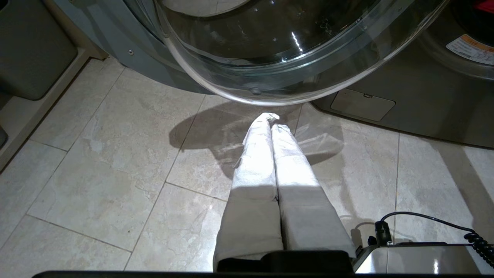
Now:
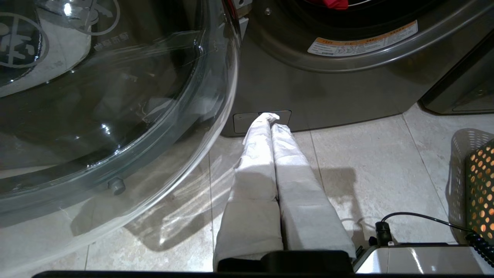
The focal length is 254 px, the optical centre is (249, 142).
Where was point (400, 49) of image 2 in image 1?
out of view
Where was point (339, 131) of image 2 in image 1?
[429, 144]
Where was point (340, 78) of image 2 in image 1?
[465, 84]
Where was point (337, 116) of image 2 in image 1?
[435, 127]
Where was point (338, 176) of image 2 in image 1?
[415, 183]
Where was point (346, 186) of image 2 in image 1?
[420, 195]
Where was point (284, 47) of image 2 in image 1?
[428, 33]
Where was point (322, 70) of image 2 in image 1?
[453, 68]
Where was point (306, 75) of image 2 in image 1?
[433, 69]
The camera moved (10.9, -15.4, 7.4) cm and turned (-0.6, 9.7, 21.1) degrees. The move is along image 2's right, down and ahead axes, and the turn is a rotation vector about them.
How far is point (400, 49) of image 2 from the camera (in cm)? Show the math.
In image 1: out of view, so can't triangulate
Depth ≈ 56.9 cm
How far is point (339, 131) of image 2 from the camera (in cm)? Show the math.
In image 1: (429, 144)
Lens distortion: small
Corrected for the turn = (429, 144) rotated by (0.6, -9.7, -21.1) degrees = (361, 90)
Disparity in y = 90 - 131 = -41 px
Pixels from centre = 90 - 142 = -52 px
Depth = (focal length × move down - pixels from centre × move ahead) / disparity = (254 × (-15.4) - (-52) × 7.4) / (-41) = (-3911.6 - (-384.8)) / (-41) = -3526.8 / (-41) = 86.0 cm
